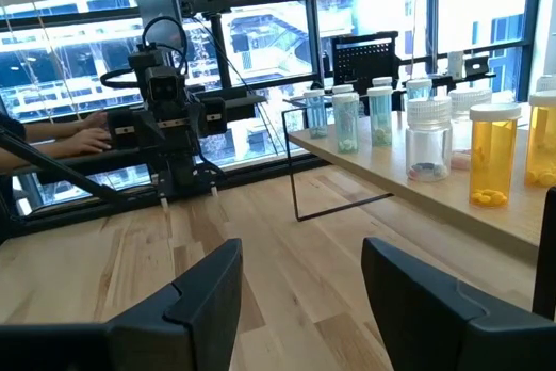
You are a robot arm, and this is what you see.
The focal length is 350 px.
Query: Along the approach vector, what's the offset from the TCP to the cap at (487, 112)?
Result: approx. 11.0 centimetres
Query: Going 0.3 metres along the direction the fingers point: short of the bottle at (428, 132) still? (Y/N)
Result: N
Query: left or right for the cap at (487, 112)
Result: right
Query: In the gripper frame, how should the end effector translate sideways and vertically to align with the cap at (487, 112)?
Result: right 11.4 centimetres, up 2.9 centimetres
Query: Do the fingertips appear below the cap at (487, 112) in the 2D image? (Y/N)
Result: Y
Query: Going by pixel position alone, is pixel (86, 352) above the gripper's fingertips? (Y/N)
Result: N
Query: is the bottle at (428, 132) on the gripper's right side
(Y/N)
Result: Y
